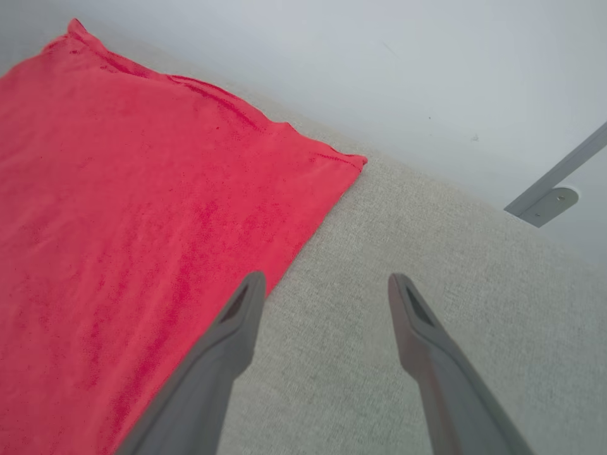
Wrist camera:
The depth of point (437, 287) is 243 mm.
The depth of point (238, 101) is 310 mm.
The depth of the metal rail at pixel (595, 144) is 337 mm.
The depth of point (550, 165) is 381 mm.
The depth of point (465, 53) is 320 mm.
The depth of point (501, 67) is 315 mm.
